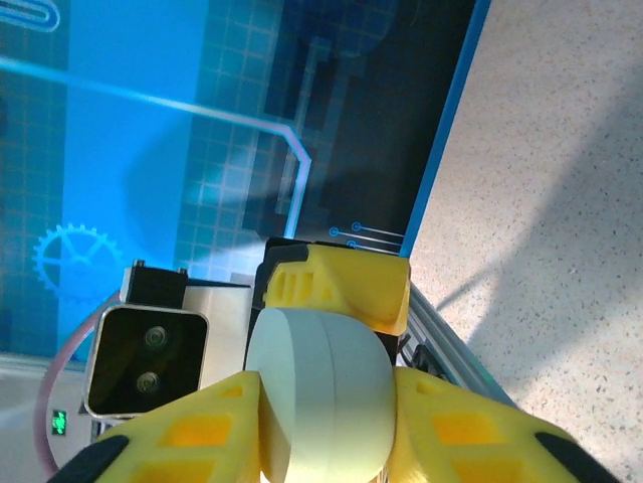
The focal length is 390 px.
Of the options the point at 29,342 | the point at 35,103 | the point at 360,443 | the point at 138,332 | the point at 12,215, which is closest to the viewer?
the point at 360,443

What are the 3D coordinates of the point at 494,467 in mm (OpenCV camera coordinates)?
(26, 33, 58)

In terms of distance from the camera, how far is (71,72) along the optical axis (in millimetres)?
601

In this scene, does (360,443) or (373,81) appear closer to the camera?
(360,443)

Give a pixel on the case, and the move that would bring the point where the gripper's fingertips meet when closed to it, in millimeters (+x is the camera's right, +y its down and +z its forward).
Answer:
(322, 387), offset (-2, -8, -20)

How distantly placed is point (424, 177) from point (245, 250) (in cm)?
35.2

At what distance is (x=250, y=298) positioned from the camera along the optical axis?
19.0 cm

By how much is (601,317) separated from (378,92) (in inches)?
19.62

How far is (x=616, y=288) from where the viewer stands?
29.9 cm

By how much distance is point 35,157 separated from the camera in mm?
633

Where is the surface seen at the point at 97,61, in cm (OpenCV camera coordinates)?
(-34.7, -28.3, 60.0)

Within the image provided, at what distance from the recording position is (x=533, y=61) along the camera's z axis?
0.45 metres

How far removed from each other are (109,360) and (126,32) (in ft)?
2.03

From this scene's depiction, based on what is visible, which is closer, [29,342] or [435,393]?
[435,393]

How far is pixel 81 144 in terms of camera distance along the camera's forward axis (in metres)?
0.64

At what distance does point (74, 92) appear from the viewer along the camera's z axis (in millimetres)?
609

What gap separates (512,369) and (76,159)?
2.289ft

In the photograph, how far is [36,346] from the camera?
0.74 m
